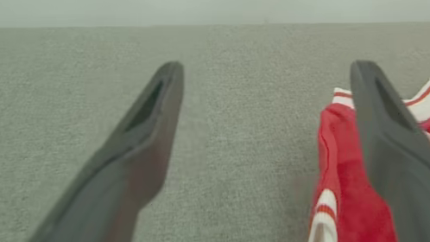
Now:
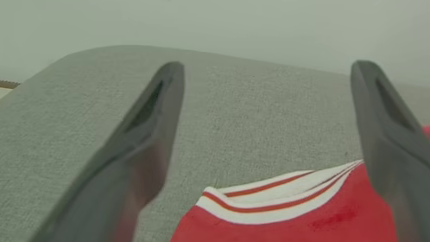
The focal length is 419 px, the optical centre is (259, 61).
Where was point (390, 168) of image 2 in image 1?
on the gripper
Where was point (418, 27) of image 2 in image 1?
out of view
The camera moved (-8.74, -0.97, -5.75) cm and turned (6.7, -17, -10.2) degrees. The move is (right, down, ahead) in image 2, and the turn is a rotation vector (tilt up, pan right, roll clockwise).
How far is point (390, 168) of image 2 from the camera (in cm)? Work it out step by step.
In image 1: it moves with the camera, so can't triangulate
Depth by eye ~ 8.1 cm
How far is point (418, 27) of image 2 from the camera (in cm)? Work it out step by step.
In image 1: out of view, so can't triangulate
Depth by eye ~ 59.9 cm
